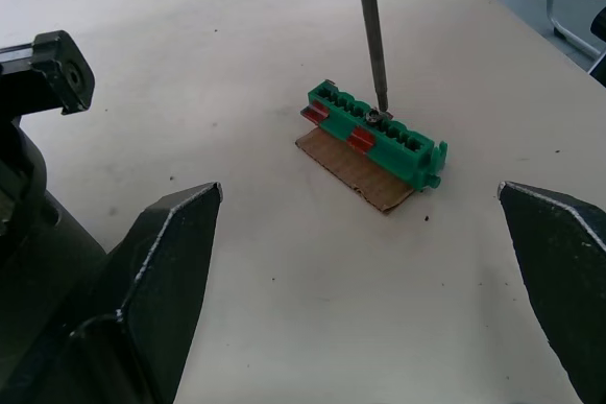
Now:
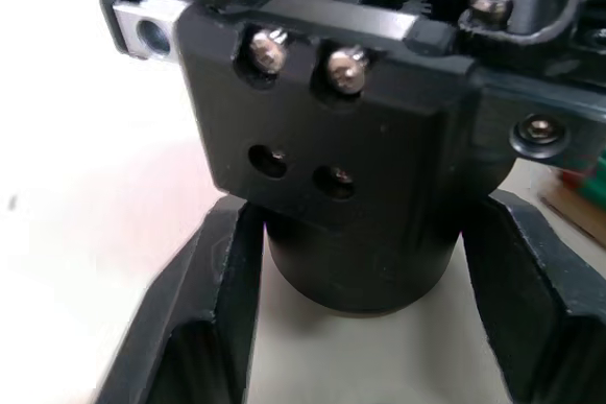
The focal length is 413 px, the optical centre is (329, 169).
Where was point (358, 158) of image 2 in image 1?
out of view
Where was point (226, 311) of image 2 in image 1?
on the gripper
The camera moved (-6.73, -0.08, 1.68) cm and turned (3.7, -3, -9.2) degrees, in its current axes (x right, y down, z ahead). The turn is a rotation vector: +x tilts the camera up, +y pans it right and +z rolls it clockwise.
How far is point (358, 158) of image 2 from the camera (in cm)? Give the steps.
Same point in image 1: out of view, so can't triangulate
Depth ~ 5.8 cm
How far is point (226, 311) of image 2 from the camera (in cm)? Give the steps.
Same point in image 1: it moves with the camera, so can't triangulate
Depth ~ 6.0 cm
